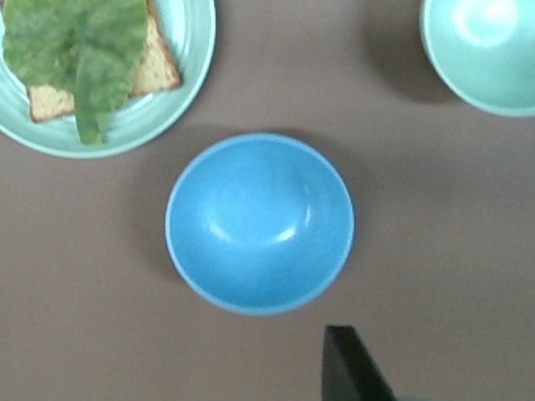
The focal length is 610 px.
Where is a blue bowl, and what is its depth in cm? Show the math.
Location: (260, 208)
Opposite edges: (166, 224), (353, 224)
Apparent span = 353 - 166 = 187 px
Real span: about 13.4 cm
Distance from the camera = focal length * real span / apparent span = 610 * 13.4 / 187 = 43.7 cm
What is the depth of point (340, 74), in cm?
46.7
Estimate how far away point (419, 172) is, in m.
0.481
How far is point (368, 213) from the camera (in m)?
0.489
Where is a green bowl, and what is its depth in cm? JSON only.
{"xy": [526, 3], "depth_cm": 43.6}
